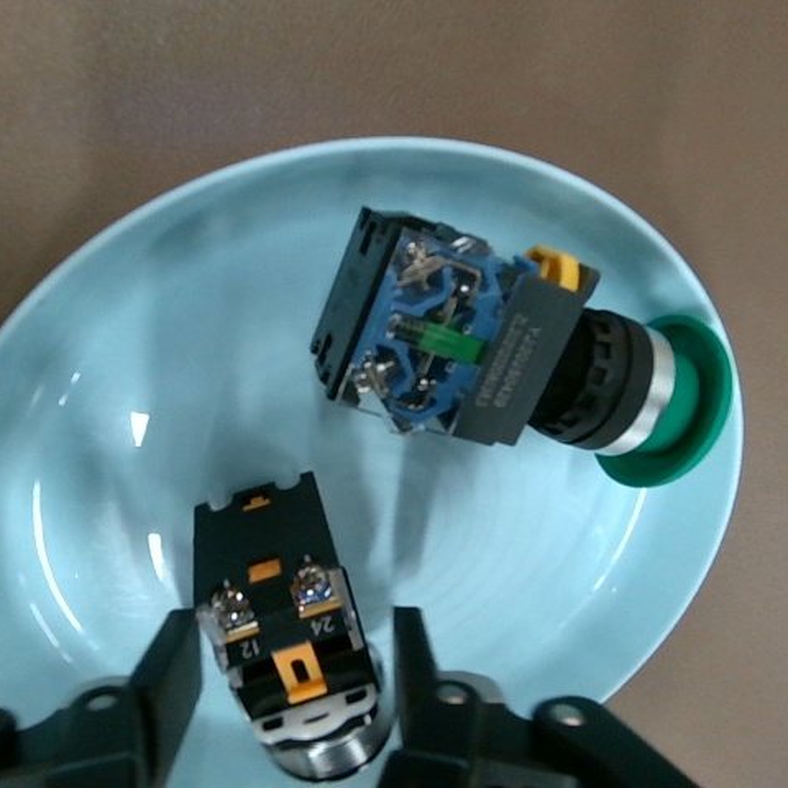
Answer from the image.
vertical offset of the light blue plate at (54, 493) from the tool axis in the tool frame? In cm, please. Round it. 4 up
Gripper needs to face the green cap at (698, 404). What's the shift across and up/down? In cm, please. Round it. 8 to the right, then 6 up
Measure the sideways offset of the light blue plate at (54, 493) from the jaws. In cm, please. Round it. 5 to the left
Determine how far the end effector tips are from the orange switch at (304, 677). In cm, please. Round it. 4
